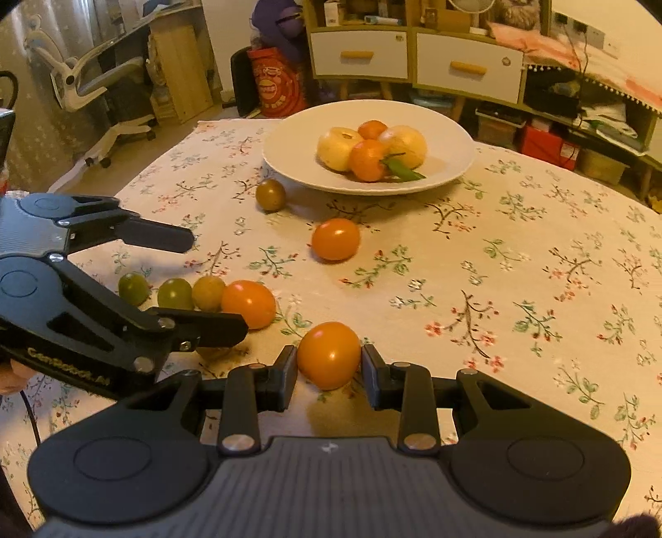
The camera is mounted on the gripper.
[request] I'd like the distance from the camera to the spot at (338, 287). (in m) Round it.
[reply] 0.21 metres.
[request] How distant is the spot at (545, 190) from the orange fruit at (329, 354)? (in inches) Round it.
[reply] 12 inches.
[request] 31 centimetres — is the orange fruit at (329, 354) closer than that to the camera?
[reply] Yep.
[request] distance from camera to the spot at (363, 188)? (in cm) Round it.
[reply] 24 centimetres.
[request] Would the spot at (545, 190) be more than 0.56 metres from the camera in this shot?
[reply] Nope.
